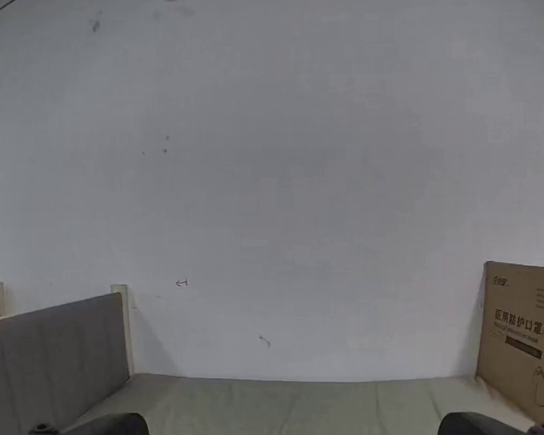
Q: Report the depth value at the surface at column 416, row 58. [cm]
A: 118.8 cm.
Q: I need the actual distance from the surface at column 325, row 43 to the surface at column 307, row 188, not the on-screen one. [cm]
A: 68.5 cm.
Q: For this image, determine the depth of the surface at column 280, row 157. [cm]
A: 118.5 cm.
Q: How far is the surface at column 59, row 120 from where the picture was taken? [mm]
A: 1317 mm.
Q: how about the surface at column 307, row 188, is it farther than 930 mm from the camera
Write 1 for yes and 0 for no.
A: 1
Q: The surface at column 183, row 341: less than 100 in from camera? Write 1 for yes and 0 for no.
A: 1
